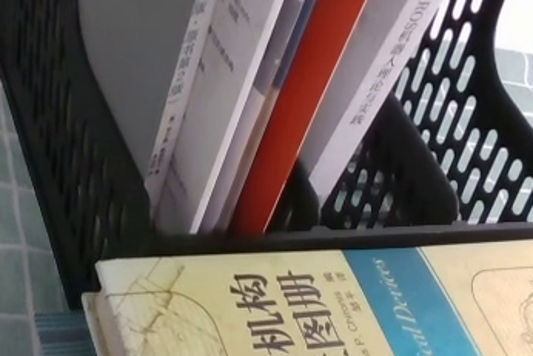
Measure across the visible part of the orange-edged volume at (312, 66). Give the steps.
Actual size ≈ 1.6 cm
Endpoints: (294, 59), (332, 75)
Size in pixels = √((332 - 294)² + (75 - 59)²) = 41 px
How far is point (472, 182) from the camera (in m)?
0.579
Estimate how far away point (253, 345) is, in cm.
35.0
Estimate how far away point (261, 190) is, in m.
0.398
